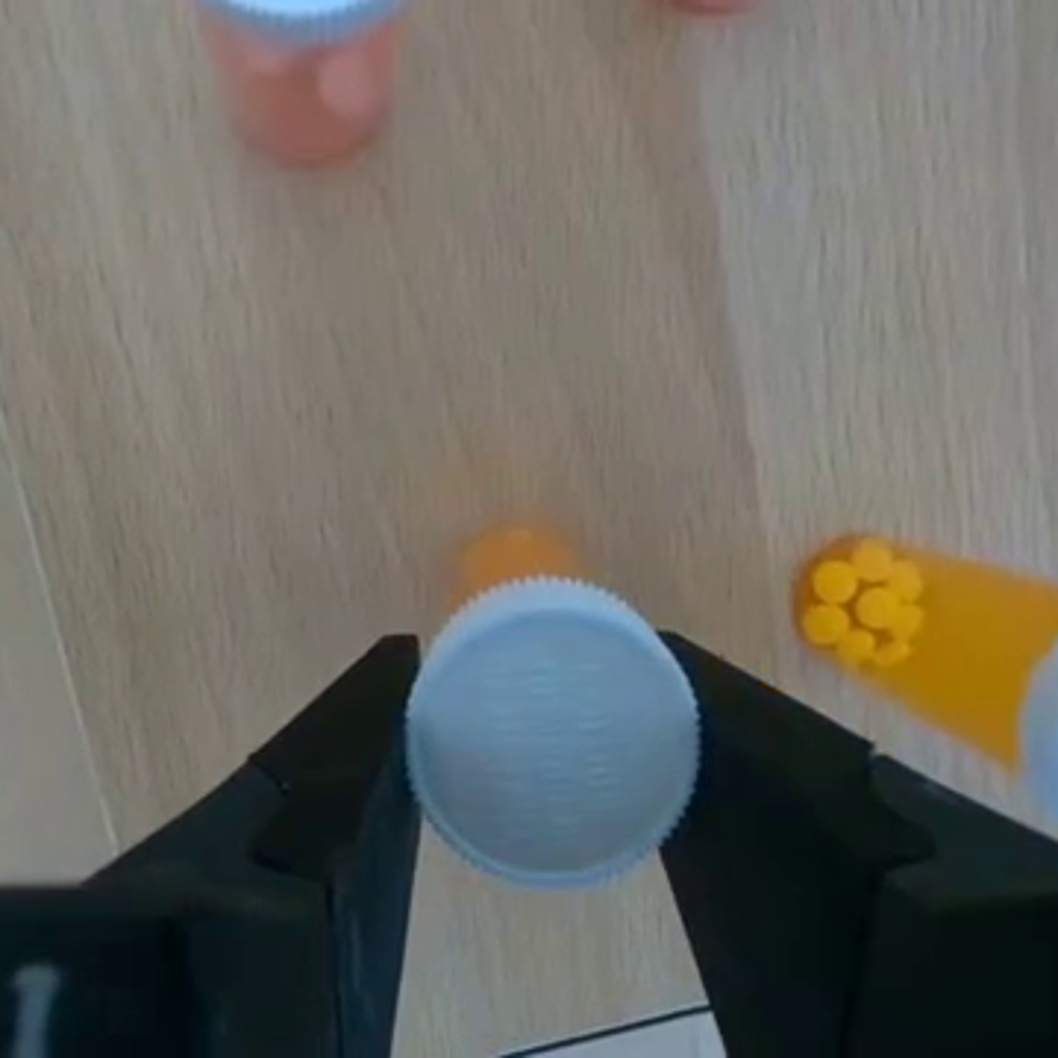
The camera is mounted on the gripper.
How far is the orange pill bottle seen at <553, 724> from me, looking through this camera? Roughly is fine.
Approx. 3 inches.
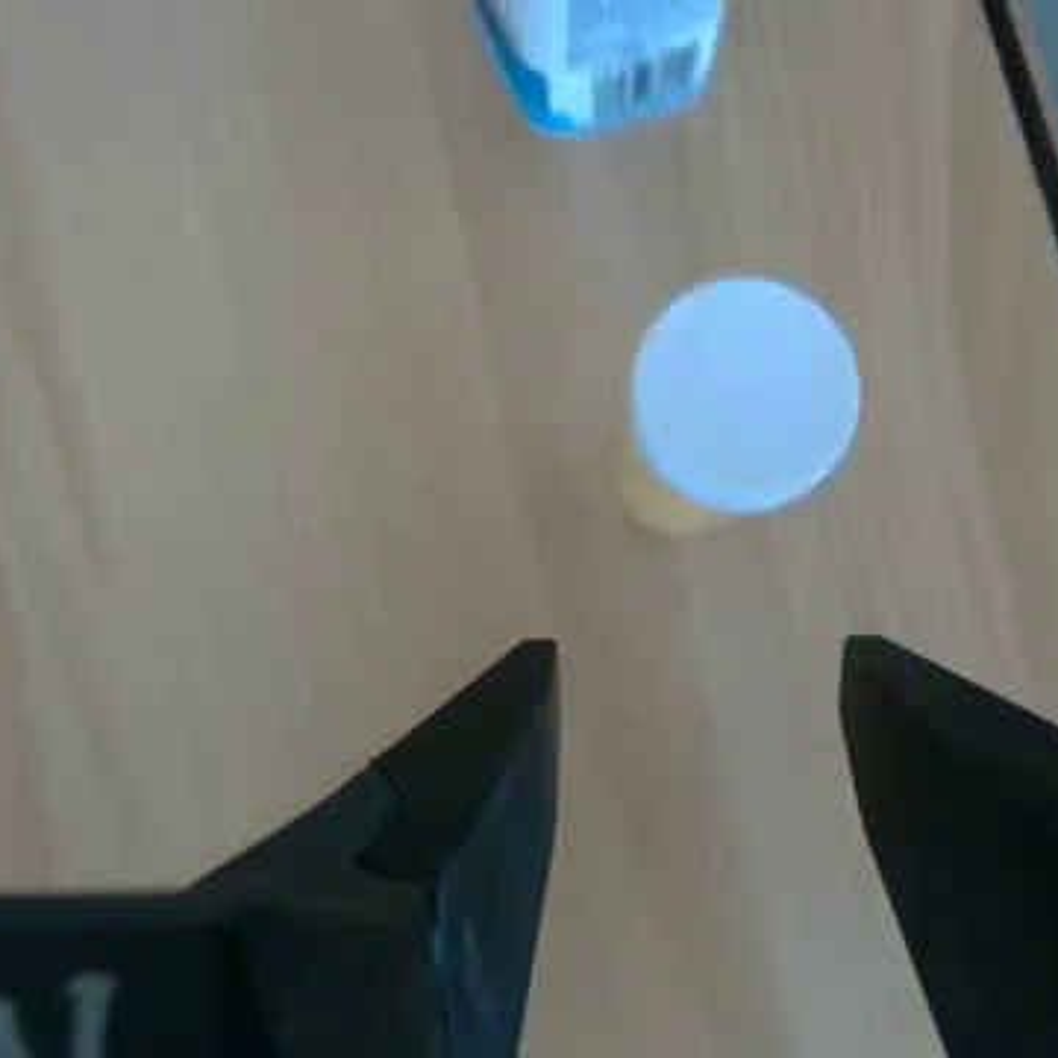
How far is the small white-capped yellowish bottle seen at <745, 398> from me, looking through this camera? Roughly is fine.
Approx. 4 inches.
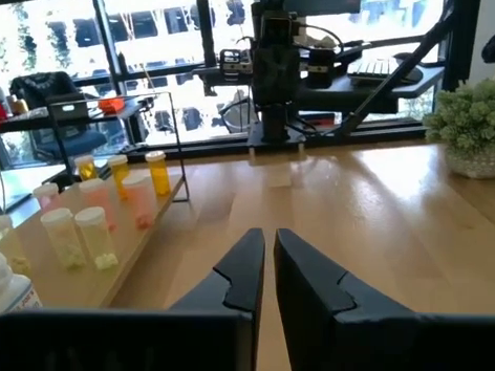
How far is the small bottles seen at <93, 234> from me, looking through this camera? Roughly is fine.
Approx. 13 inches.
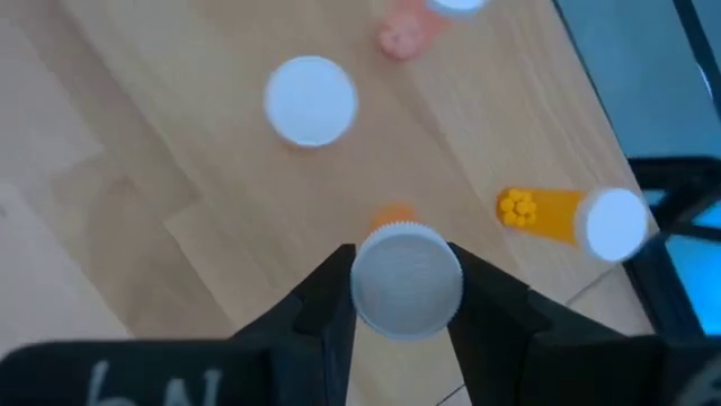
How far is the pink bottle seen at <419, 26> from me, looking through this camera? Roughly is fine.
Approx. 6 inches.
